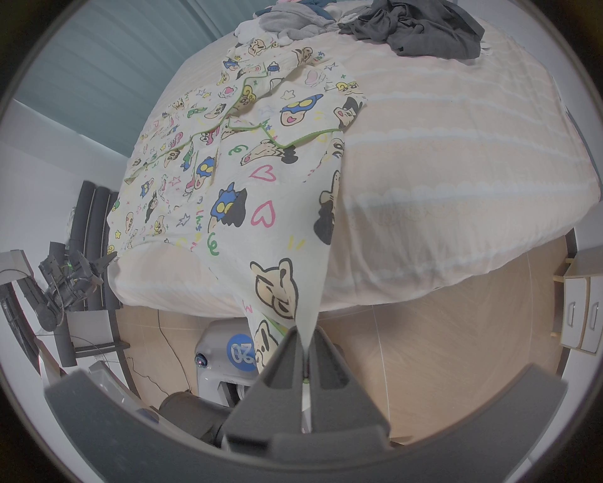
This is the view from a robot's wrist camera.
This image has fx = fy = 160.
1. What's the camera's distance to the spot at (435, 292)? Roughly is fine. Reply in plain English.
Its depth is about 17 inches.
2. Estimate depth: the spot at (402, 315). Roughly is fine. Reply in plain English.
I'd estimate 18 inches.
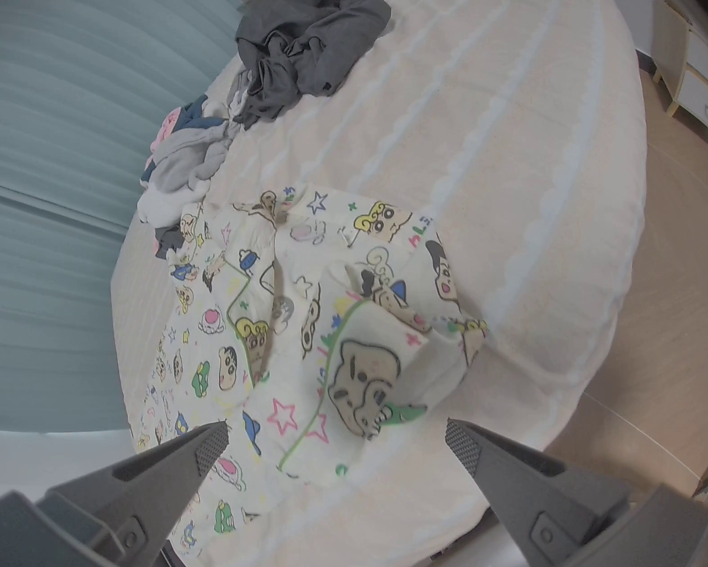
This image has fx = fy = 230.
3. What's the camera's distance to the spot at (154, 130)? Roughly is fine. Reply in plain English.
Its depth is about 34 inches.
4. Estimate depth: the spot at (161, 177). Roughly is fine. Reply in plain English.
I'd estimate 14 inches.
